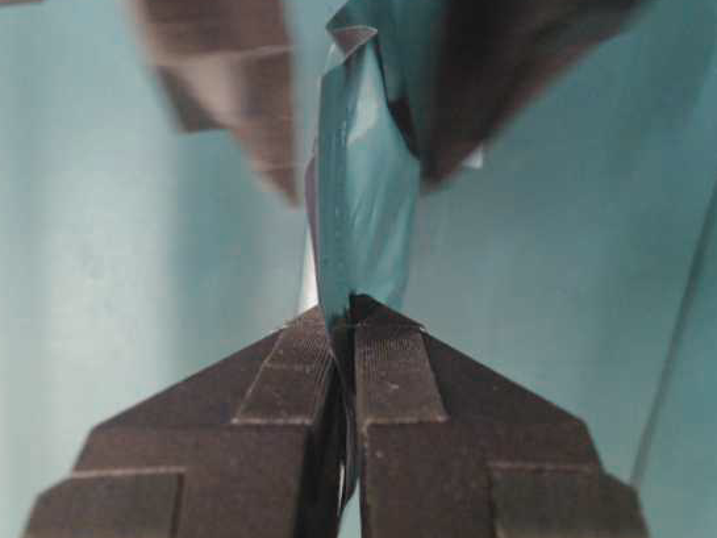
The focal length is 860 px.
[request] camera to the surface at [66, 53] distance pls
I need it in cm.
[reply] 27.5 centimetres
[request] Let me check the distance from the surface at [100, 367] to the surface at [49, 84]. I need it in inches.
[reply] 4.3 inches
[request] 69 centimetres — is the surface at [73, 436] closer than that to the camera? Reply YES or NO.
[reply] YES
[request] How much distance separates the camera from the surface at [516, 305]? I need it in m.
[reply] 0.310 metres
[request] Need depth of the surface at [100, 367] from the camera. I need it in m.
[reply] 0.326 metres
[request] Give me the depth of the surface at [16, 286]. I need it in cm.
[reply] 31.1 centimetres
